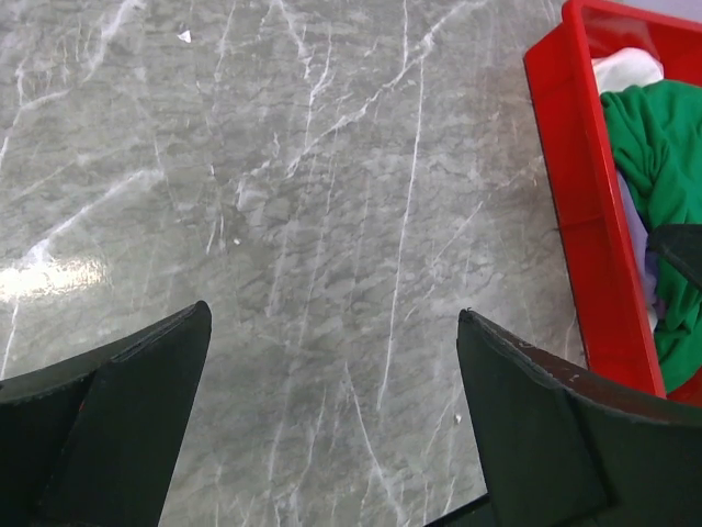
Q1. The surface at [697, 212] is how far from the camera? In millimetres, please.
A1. 411 millimetres

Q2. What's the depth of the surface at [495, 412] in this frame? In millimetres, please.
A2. 110 millimetres

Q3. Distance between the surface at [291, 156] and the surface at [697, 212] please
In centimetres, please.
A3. 39 centimetres

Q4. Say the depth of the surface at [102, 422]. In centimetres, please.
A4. 9 centimetres

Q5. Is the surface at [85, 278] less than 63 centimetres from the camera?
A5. Yes

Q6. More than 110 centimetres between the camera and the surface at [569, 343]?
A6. No

